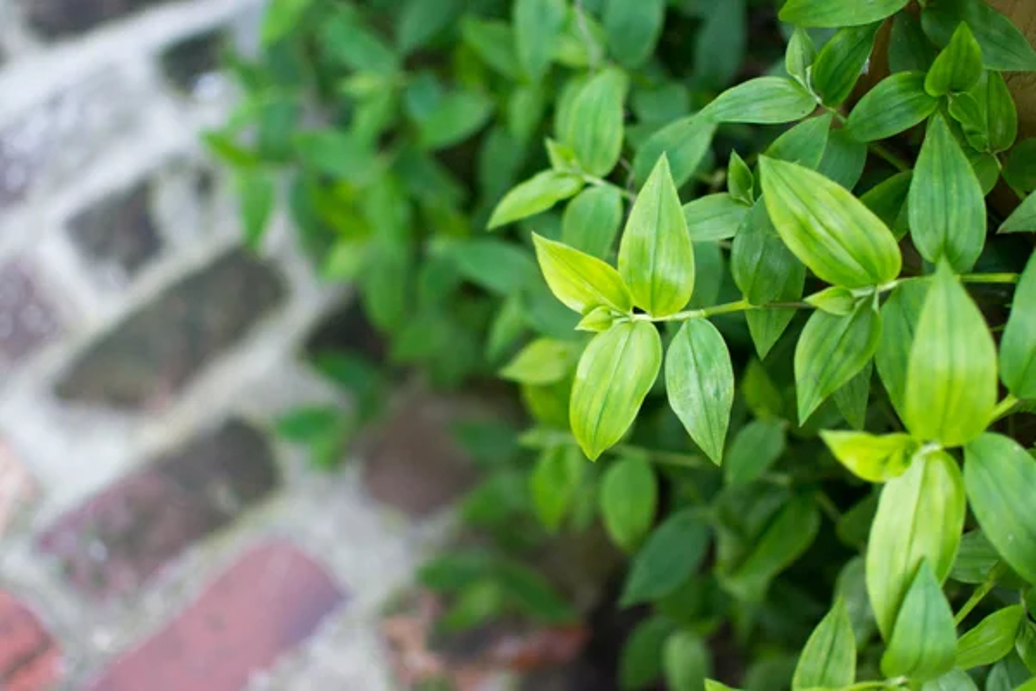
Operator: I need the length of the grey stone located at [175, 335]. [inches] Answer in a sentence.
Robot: The span of the grey stone located at [175, 335] along its longest direction is 7 inches.
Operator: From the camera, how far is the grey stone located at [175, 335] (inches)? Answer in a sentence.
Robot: The camera is separated from the grey stone located at [175, 335] by 44 inches.
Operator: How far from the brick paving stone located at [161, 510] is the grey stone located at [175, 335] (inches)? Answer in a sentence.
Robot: The real-world distance between the grey stone located at [175, 335] and the brick paving stone located at [161, 510] is approximately 5 inches.
